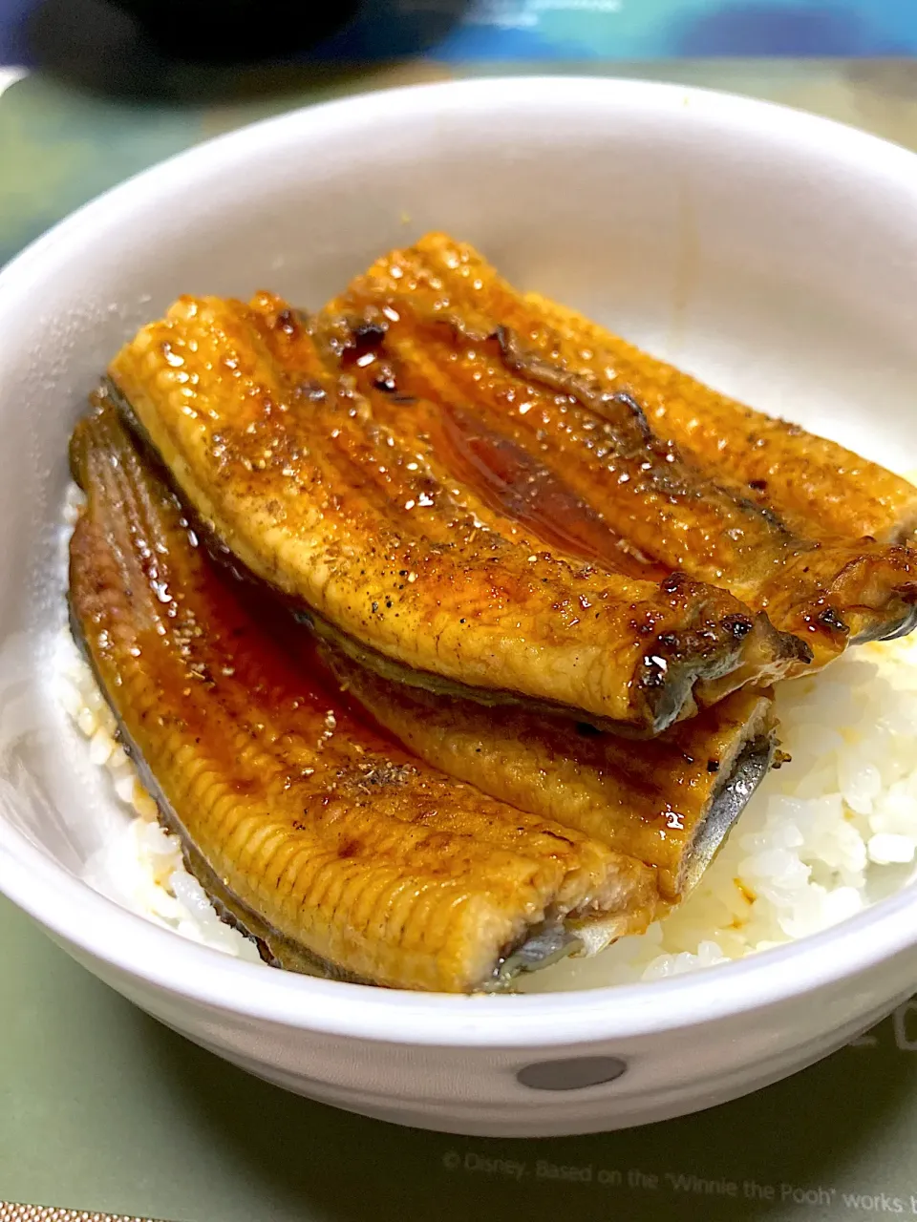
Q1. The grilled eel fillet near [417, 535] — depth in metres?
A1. Around 0.224 meters

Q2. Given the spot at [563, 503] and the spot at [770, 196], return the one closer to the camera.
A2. The spot at [563, 503]

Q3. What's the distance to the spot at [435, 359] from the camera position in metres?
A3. Around 0.262 meters

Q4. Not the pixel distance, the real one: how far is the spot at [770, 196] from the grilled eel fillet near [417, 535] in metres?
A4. Around 0.106 meters

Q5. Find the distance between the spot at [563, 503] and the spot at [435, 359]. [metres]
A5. Around 0.039 meters

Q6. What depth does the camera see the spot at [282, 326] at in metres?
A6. Around 0.257 meters

